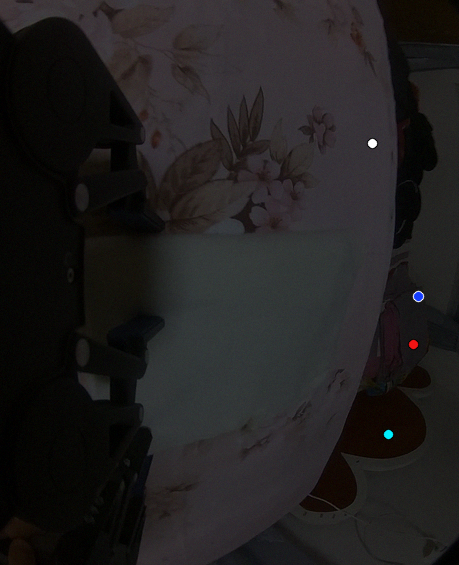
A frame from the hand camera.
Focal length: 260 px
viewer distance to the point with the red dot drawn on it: 1129 millimetres
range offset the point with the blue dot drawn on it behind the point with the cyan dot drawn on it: 294 millimetres
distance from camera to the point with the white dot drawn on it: 282 millimetres
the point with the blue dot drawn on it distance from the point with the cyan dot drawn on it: 827 millimetres
